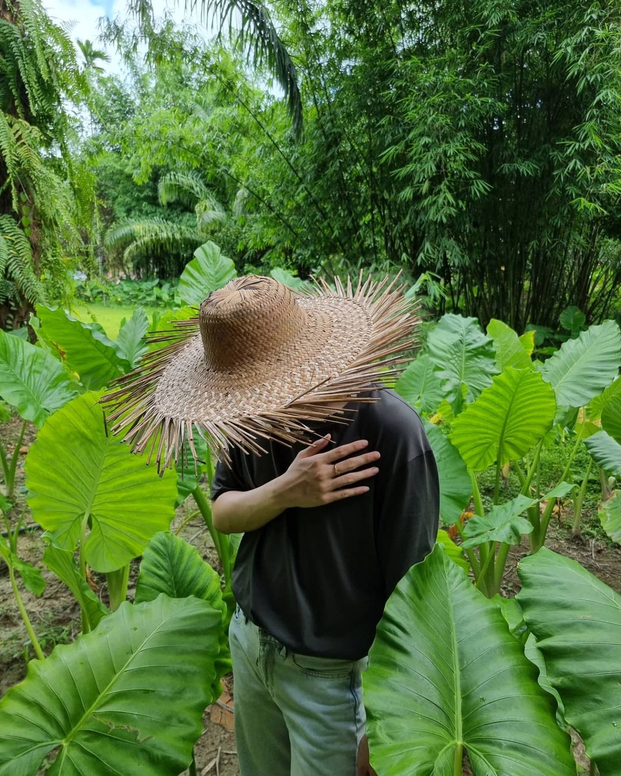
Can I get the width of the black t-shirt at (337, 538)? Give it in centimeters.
Approximately 50.1 cm.
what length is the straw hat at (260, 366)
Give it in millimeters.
Approximately 578 mm.
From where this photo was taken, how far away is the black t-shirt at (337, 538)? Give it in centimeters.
Approximately 130.9 cm.
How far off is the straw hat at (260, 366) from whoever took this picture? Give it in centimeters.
Approximately 123.2 cm.
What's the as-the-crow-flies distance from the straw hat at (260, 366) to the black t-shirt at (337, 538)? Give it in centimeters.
Approximately 36.2 cm.
